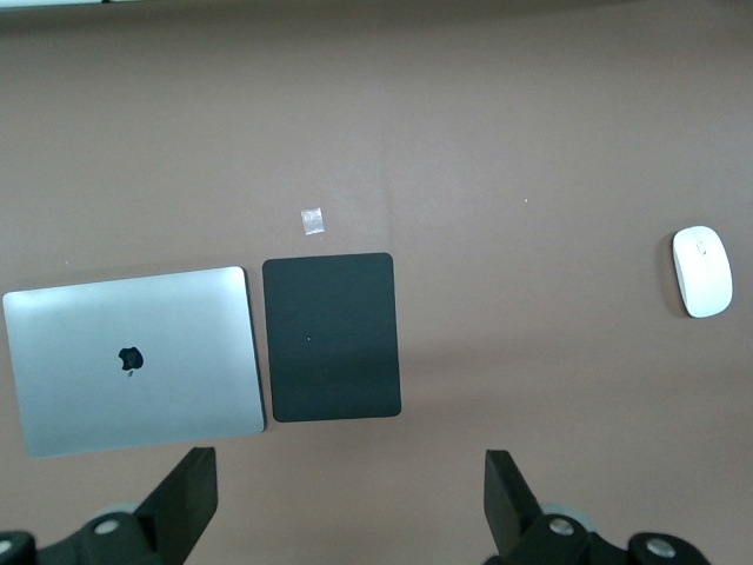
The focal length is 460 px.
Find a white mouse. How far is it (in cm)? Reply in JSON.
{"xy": [701, 264], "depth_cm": 54.9}
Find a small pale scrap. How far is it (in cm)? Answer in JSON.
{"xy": [312, 217], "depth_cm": 56.4}
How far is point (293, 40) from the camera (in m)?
0.552
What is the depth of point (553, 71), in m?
0.553
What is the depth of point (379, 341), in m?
0.572
